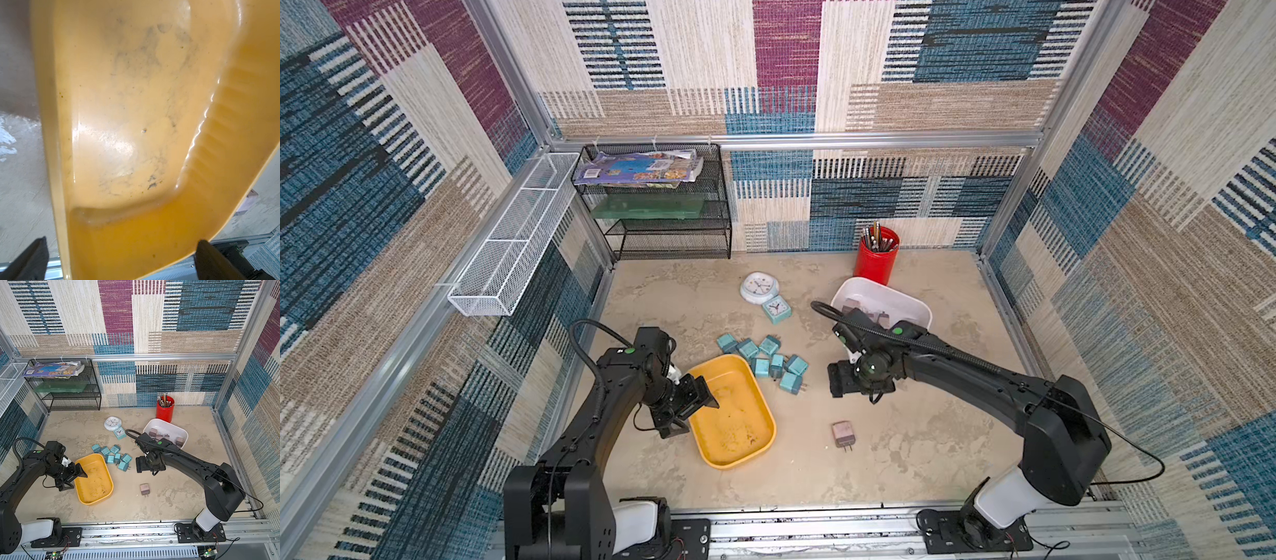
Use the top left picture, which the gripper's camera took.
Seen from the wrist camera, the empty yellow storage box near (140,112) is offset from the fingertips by 1.1 centimetres to the right.
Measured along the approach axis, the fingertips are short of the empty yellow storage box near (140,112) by 8.5 centimetres.
